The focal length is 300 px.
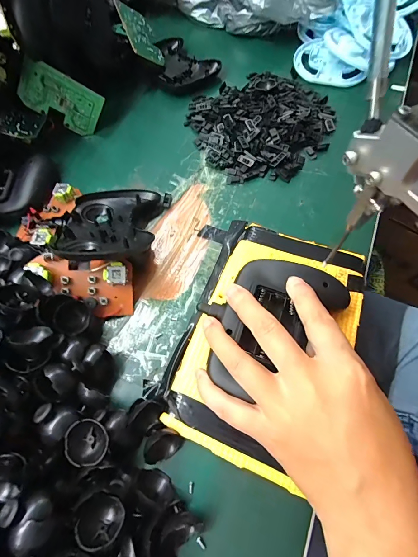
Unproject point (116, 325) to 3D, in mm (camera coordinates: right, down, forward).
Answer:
(-84, 42, 268)

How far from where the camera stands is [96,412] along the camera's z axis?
0.21 metres

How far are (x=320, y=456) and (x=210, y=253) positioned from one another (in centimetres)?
19.3

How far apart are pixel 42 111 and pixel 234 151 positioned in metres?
0.25

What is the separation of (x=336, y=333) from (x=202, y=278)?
0.14 m

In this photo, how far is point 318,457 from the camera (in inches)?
5.96

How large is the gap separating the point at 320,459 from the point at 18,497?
0.547ft

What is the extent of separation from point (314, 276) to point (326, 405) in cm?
10.6

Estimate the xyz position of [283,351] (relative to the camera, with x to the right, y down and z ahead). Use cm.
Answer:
(4.3, 4.2, 17.1)

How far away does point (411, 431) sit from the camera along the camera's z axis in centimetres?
29.1

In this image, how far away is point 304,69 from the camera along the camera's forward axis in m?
0.42

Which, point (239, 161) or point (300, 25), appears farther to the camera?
point (300, 25)

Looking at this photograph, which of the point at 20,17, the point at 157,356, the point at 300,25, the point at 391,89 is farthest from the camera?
the point at 300,25

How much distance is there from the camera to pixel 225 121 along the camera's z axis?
1.216 feet

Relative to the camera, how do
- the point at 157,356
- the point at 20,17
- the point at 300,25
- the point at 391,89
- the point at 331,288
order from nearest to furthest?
1. the point at 331,288
2. the point at 157,356
3. the point at 20,17
4. the point at 391,89
5. the point at 300,25

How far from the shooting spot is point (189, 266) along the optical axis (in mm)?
293

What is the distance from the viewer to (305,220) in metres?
0.31

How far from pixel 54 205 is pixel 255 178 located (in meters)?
0.23

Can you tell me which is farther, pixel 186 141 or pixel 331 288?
pixel 186 141

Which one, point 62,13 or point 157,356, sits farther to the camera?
point 62,13

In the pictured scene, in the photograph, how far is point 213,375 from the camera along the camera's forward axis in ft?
0.65

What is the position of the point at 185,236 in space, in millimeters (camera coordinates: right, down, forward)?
(-25, -44, 311)

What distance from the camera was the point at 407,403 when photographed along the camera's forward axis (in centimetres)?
31.6
